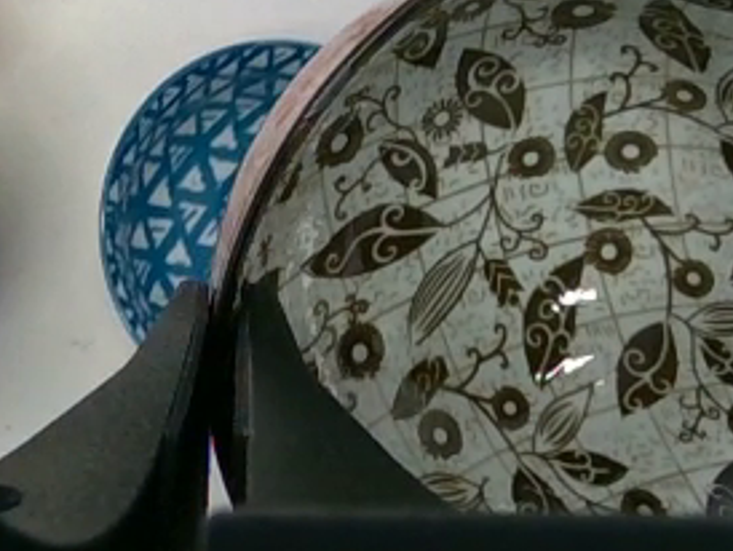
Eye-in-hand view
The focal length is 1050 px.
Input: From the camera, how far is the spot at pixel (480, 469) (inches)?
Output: 8 inches
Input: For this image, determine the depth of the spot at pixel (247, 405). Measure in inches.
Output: 4 inches
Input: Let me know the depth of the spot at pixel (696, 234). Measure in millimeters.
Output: 200 millimeters
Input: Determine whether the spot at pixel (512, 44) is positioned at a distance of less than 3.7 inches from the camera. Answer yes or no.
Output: no
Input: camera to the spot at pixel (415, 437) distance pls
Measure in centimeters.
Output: 20 centimeters
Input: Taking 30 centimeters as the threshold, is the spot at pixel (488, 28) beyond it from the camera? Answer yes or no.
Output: no
